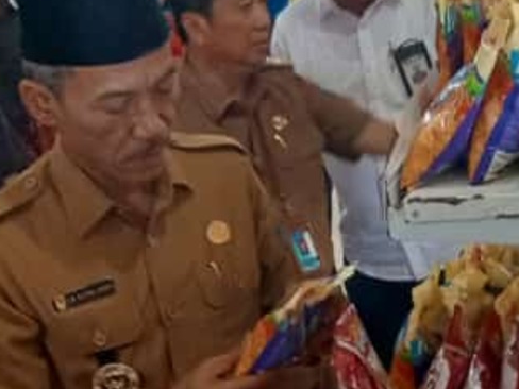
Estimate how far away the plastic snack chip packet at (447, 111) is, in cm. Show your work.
Endpoints: (485, 41), (410, 191)
True size ≈ 21.7 cm
Size in the image = √((485 - 410)² + (191 - 41)²) = 168 px
Focal length ≈ 1210 px
Depth = focal length × true size / size in the image = 1210 × 21.7 / 168 = 156.3 cm
